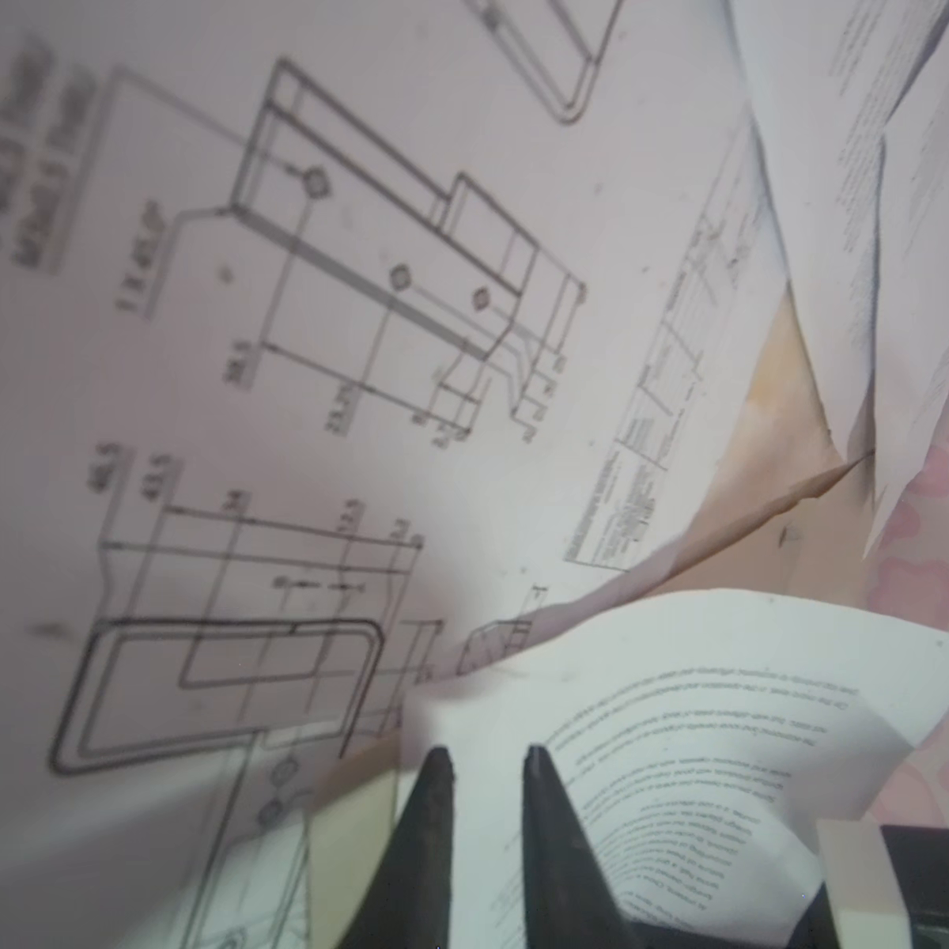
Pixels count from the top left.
<question>What side-to-side motion aligns the claw with the drawing sheet at pixel <237, 369>? No need to be exact.</question>
<answer>left 27 millimetres</answer>
<question>Would the gripper have to move left or right to meet the back sheets at pixel <897, 207>?</question>
<answer>right</answer>
<question>Range to the drawing sheet at pixel <237, 369>? No need to be exact.</question>
<answer>59 millimetres</answer>
<question>For the back sheets at pixel <897, 207>, give the up-or-down offset from the gripper's boresight in the wrist image. No need to be exact.</question>
<answer>up 82 millimetres</answer>
<question>Robot self-check: advance 400 millimetres in gripper direction; still short of the back sheets at pixel <897, 207>? Reply YES or NO.</question>
<answer>NO</answer>
